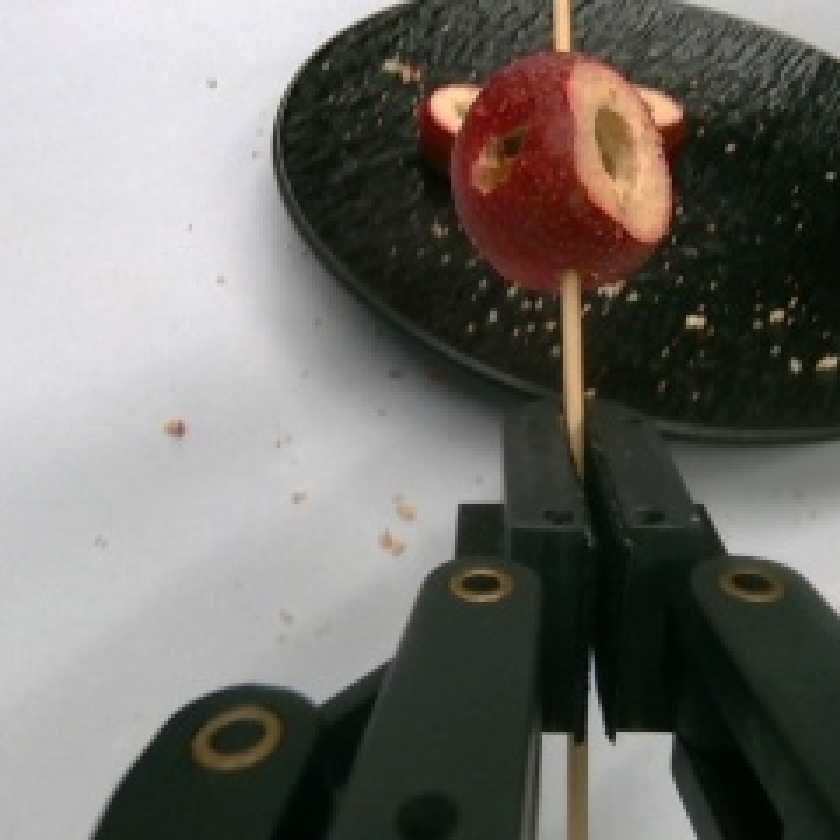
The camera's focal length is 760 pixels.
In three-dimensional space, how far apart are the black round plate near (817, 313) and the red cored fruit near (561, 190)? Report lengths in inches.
5.5
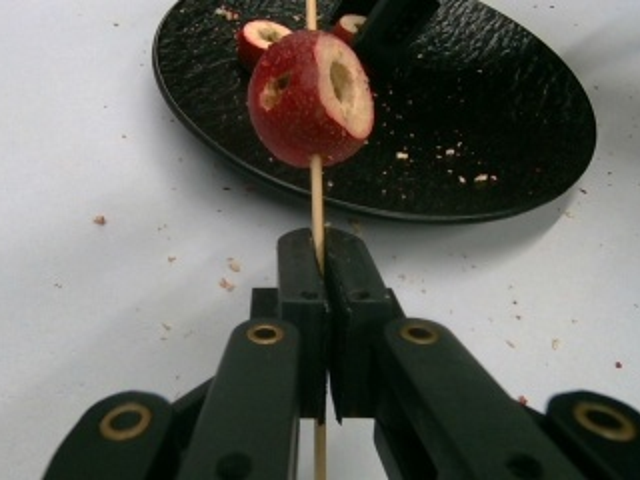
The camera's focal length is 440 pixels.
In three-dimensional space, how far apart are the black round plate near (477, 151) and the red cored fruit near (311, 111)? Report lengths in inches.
5.3
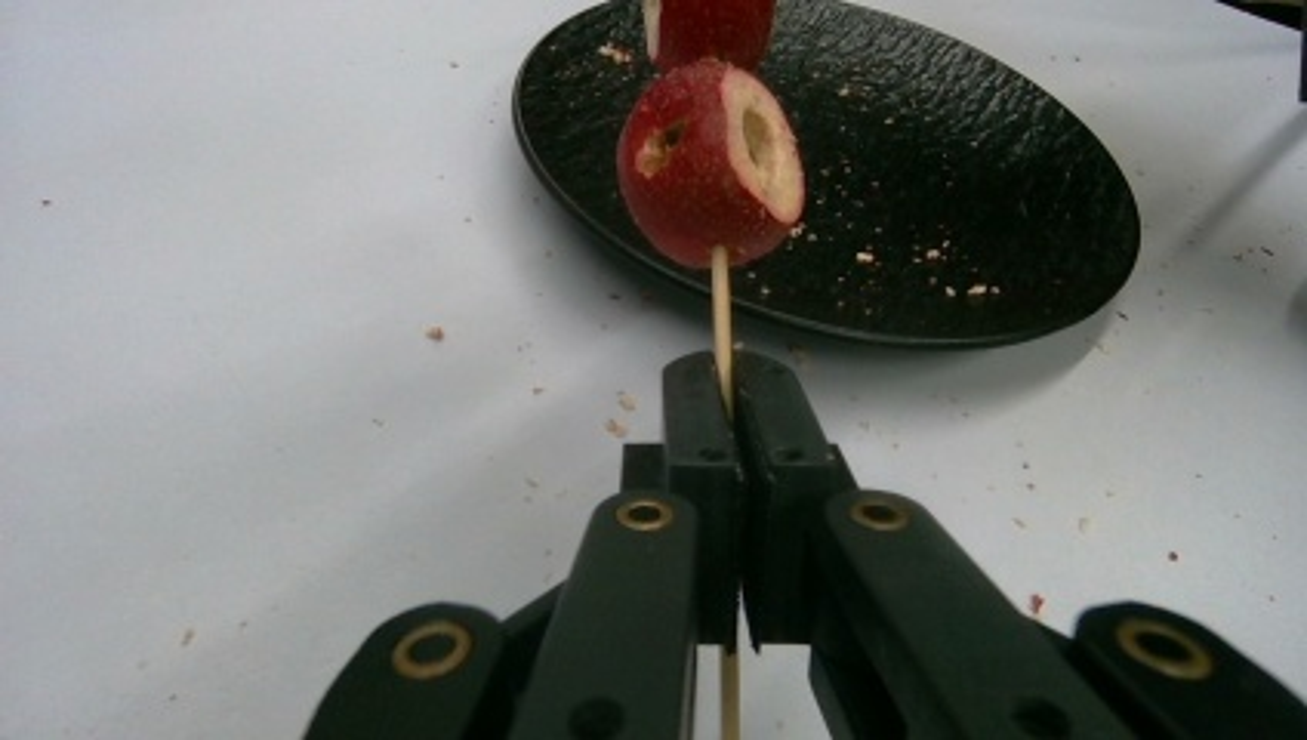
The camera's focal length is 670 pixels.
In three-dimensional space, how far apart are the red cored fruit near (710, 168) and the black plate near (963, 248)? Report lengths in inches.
5.8
